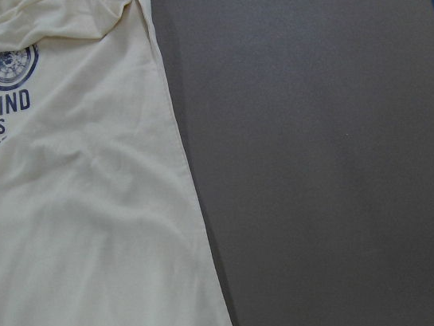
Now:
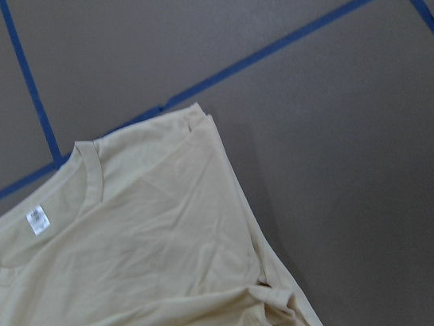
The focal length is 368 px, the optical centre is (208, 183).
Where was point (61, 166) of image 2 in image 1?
out of view
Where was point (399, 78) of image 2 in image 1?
out of view
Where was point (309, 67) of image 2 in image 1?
out of view
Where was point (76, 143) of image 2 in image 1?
out of view
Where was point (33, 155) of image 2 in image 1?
out of view
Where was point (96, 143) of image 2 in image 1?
out of view
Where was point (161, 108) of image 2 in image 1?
out of view
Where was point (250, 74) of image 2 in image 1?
out of view
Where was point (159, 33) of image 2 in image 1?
out of view
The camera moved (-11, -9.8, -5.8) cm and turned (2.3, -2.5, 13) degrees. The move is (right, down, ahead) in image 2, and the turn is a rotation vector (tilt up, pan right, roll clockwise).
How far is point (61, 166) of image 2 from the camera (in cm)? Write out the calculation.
In image 1: out of view, so can't triangulate
Depth by eye ≈ 40.3 cm
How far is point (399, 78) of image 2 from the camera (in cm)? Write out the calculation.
In image 1: out of view, so can't triangulate
Depth by eye ≈ 34.0 cm
